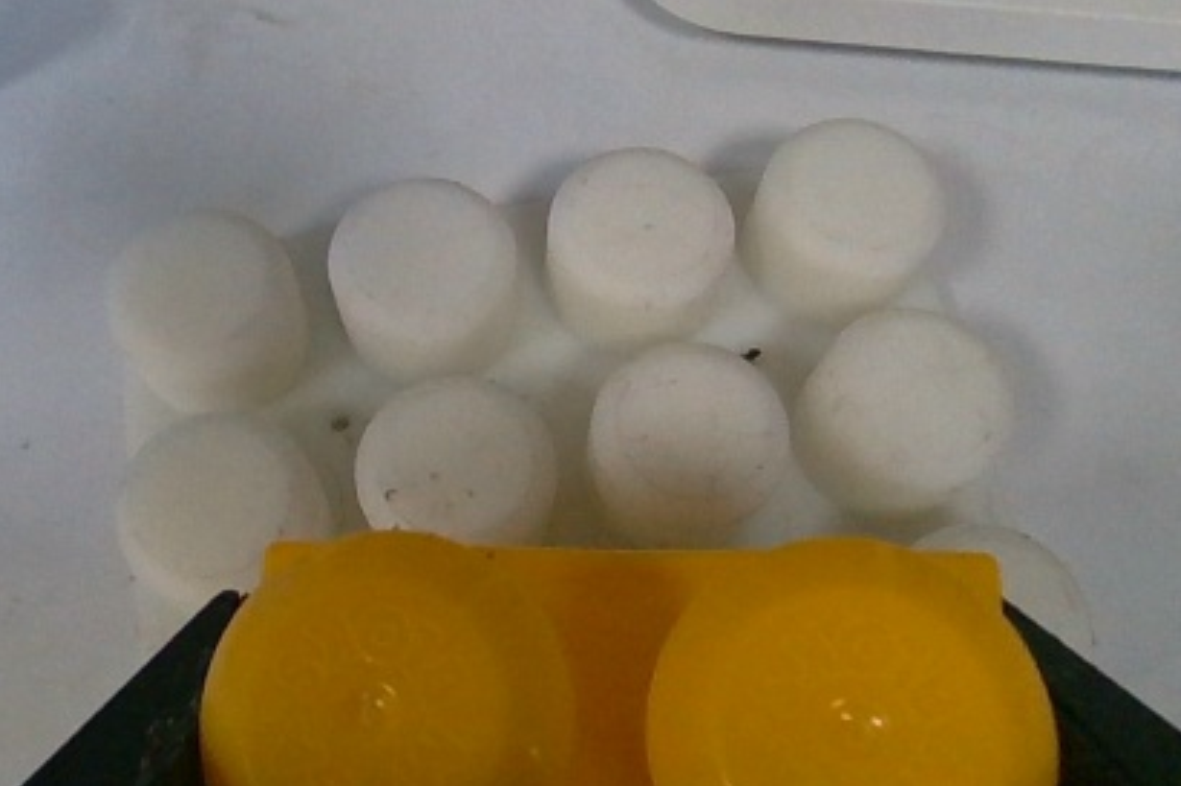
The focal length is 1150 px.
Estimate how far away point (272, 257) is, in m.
0.162
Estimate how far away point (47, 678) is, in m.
0.161
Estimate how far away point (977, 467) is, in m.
0.155
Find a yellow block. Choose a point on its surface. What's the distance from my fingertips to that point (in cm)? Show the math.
Where the fingertips would meet: pixel (608, 637), depth: about 10.2 cm
Yellow block: pixel (793, 744), depth: about 7.3 cm
Ahead = object depth - fingertip depth = 7.3 - 10.2 = -2.9 cm
Right of the fingertips: about 0.9 cm
Down from the fingertips: about 0.2 cm
Straight-line distance = sqrt(ahead^2 + right^2 + down^2) = sqrt((-2.9)^2 + 0.9^2 + 0.2^2) = 3.0 cm
